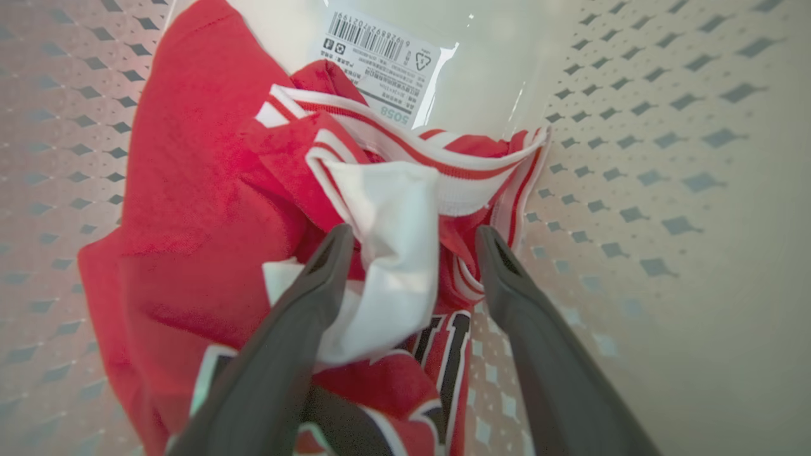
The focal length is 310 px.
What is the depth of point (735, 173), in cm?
8.2
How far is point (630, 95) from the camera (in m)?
0.126
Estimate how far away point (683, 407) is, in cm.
7.7
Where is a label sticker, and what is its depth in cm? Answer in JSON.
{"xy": [387, 61], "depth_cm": 17.0}
